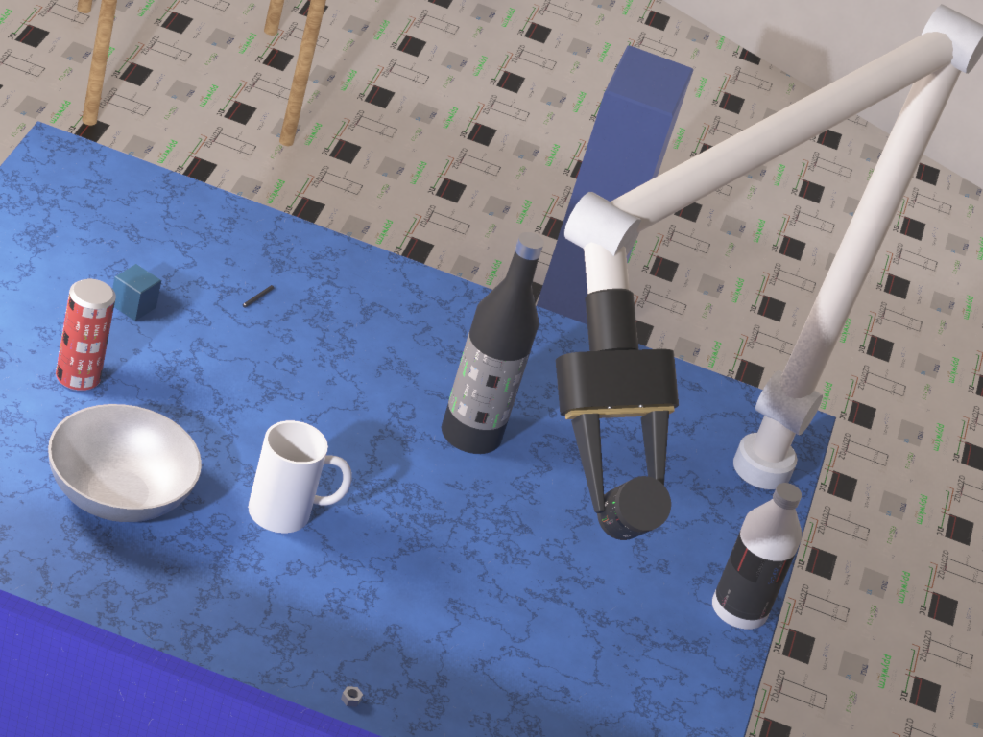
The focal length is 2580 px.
Query: How wide is the block at pixel (x=136, y=292), for grasping purposes?
A) 0.11 m B) 0.06 m C) 0.02 m D) 0.04 m
Result: B
Query: To grasp the bottle at pixel (x=759, y=560), what opening width is needed?
A) 0.04 m B) 0.07 m C) 0.02 m D) 0.01 m
Result: B
Query: Between the mug at pixel (x=292, y=477) and the bottle at pixel (x=759, y=560), how far is it?
A) 0.24 m B) 0.54 m
Result: B
